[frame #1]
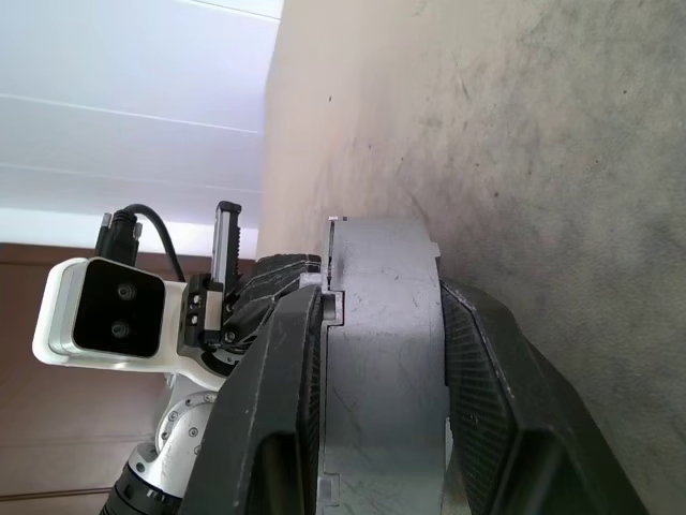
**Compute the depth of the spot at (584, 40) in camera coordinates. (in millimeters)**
93 millimetres

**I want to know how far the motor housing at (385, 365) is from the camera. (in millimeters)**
83 millimetres

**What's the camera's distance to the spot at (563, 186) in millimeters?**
95 millimetres

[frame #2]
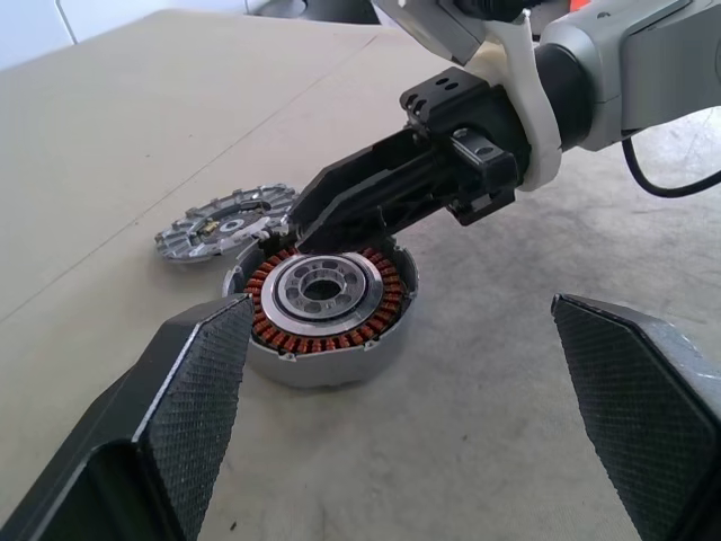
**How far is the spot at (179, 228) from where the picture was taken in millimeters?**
278 millimetres

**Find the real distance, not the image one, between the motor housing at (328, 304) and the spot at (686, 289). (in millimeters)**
188 millimetres

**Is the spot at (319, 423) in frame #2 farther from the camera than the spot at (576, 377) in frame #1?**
yes

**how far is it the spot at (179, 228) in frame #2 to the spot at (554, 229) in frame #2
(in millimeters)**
234 millimetres

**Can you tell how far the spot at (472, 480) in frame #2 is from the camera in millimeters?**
163 millimetres

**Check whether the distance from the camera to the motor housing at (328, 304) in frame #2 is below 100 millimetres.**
no

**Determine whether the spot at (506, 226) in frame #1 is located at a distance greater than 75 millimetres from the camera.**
yes

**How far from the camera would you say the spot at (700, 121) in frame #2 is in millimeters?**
358 millimetres

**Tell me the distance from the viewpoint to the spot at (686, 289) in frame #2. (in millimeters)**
228 millimetres

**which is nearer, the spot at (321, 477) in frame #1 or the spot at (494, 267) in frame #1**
the spot at (321, 477) in frame #1

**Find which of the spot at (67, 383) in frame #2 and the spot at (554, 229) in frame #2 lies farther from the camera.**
the spot at (554, 229) in frame #2

